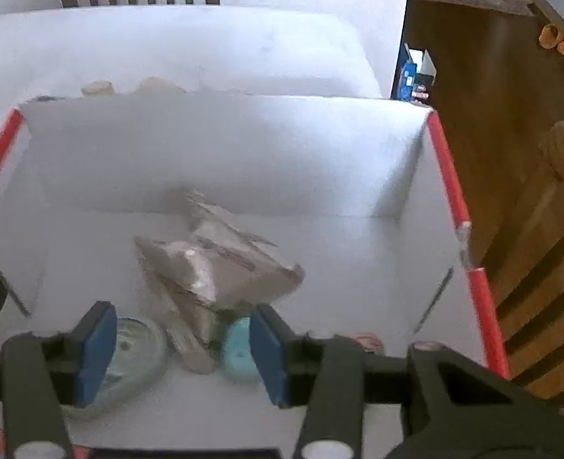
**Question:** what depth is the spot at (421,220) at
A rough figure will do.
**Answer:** 32 centimetres.

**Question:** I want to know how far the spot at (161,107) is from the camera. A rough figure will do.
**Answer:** 30 centimetres.

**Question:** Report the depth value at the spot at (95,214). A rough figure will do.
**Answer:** 37 centimetres.

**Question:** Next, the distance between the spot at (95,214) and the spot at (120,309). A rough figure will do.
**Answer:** 9 centimetres.

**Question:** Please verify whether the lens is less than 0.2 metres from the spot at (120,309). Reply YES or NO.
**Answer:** NO.

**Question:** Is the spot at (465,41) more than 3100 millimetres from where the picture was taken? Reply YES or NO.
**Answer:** NO.

